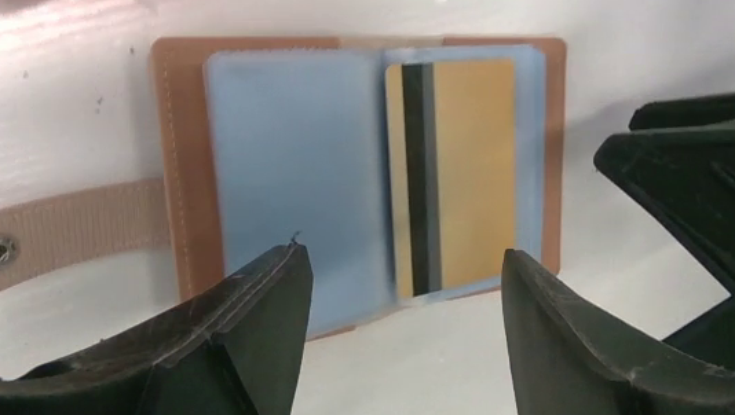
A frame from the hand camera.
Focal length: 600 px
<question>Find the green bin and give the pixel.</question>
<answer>I'd need a view that shows the green bin, and this one doesn't.</answer>
<question>How far from the camera would you say the card holder at (182, 172) is? Reply in plain English.</question>
<answer>From the lens, the card holder at (182, 172) is about 19.3 centimetres away.</answer>
